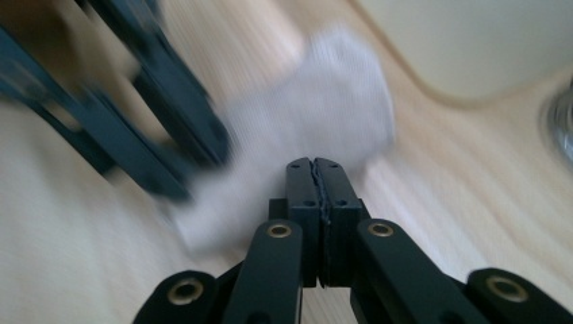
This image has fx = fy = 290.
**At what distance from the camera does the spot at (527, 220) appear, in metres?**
It's about 0.12 metres away.

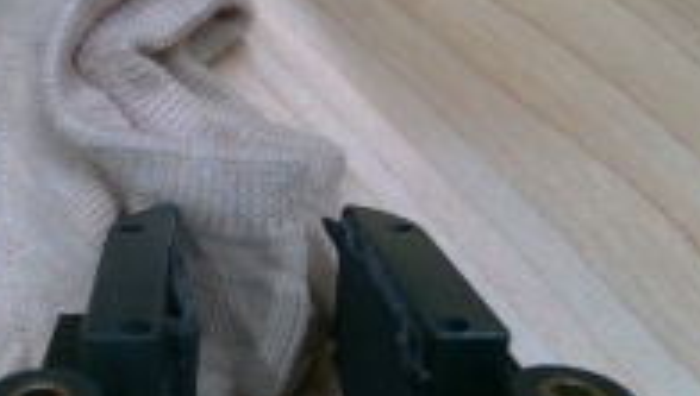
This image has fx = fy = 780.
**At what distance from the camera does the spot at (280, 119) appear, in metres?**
It's about 0.13 metres away.

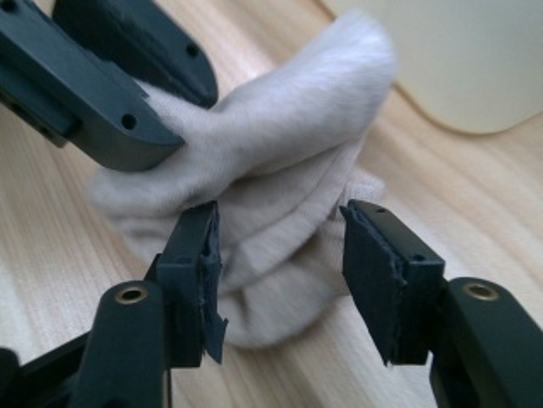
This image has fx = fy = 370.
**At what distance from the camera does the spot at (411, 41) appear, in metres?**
It's about 0.14 metres away.

